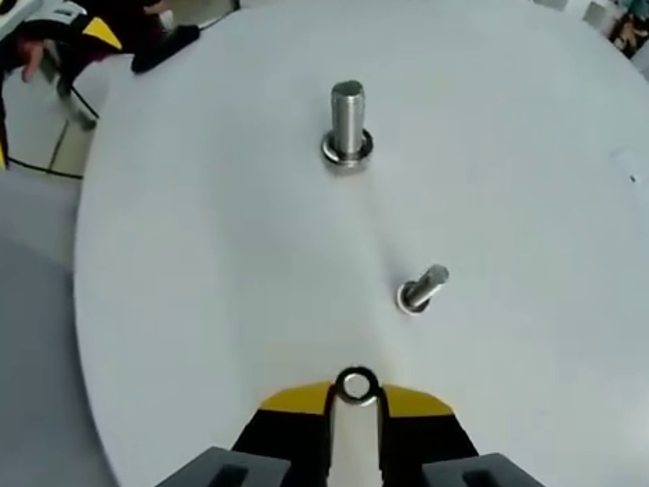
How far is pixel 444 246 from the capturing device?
18.0 cm

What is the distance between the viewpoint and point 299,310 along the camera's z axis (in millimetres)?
172

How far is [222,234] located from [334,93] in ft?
0.385

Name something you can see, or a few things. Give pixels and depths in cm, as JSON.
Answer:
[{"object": "small washer", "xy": [357, 388], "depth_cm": 11.4}, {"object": "large upright bolt", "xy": [348, 122], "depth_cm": 16.4}, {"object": "small bolt", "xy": [424, 287], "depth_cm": 13.4}]

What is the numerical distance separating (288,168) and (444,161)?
118 mm

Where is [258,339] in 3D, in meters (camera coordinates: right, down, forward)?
(-0.041, 0.057, 0.167)

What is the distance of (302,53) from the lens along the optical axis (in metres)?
0.272

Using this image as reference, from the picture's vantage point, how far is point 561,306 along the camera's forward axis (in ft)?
0.511

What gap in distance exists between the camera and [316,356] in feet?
0.528

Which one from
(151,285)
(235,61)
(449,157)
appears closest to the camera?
(151,285)

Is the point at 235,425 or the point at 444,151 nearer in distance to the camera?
the point at 235,425

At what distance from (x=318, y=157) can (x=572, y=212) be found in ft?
0.712

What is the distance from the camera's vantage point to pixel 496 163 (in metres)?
0.202

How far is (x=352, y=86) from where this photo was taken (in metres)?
0.149

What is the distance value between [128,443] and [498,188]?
13.43 inches

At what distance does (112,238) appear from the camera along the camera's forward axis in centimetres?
20.4

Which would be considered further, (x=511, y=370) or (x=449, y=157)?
(x=449, y=157)

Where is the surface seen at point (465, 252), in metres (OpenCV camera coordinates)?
(0.092, 0.005, 0.177)
